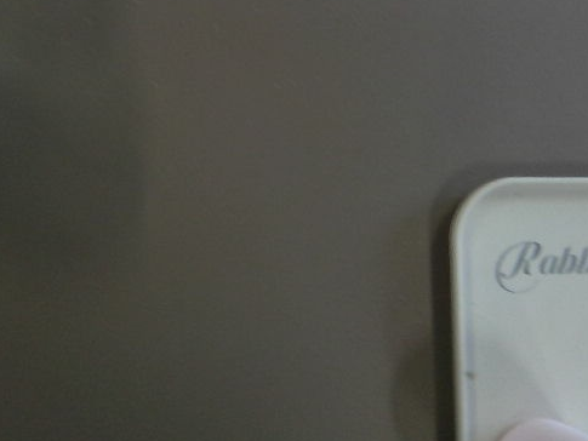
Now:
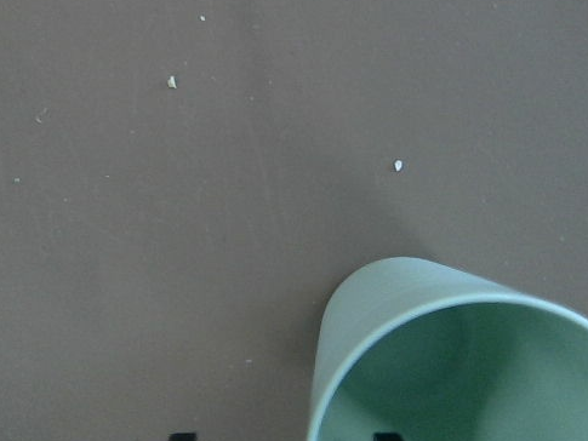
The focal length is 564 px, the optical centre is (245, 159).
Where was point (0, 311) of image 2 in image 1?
out of view
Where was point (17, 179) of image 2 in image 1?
out of view
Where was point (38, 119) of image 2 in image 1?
out of view
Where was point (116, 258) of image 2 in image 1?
out of view
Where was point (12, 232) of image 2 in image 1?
out of view
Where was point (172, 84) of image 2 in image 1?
out of view
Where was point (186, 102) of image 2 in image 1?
out of view
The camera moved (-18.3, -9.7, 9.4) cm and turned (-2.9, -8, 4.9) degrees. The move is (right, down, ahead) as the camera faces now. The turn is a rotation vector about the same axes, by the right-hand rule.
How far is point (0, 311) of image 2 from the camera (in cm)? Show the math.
In image 1: out of view, so can't triangulate
Depth by eye ≈ 21.1 cm
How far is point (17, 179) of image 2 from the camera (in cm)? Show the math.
In image 1: out of view, so can't triangulate
Depth by eye ≈ 20.8 cm
